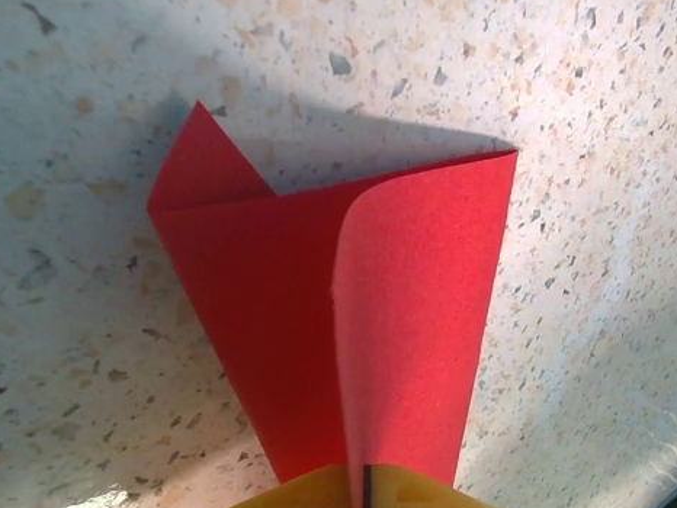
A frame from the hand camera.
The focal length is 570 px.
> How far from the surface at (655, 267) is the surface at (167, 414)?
17.7 centimeters
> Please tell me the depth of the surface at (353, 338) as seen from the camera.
10.0 centimeters
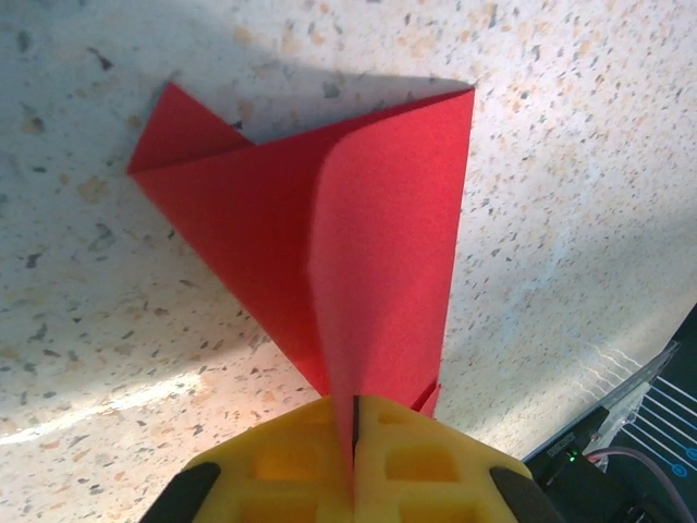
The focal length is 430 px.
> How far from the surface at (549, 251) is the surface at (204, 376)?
14.5 centimeters
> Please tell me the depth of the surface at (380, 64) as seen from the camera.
8.4 centimeters
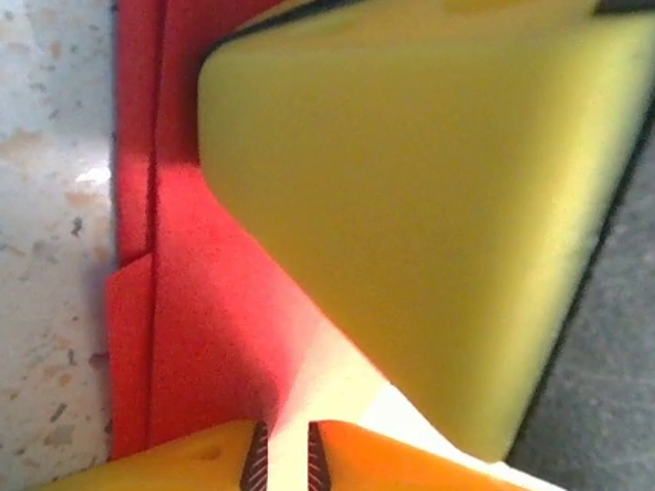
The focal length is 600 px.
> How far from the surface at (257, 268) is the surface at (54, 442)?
3.2 centimeters
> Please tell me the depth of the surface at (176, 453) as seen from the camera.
7.5 centimeters
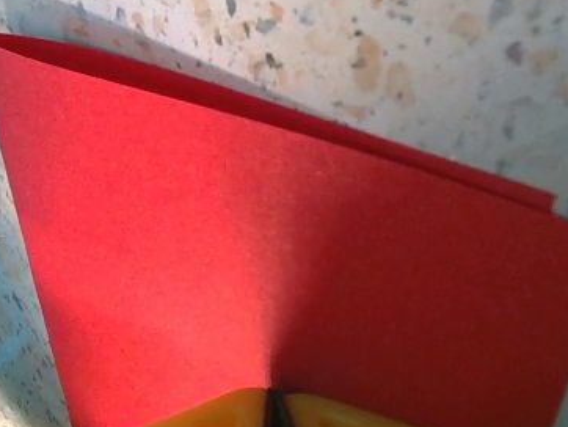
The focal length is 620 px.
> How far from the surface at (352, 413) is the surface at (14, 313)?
11.0 centimeters
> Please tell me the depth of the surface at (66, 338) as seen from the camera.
13.0 centimeters
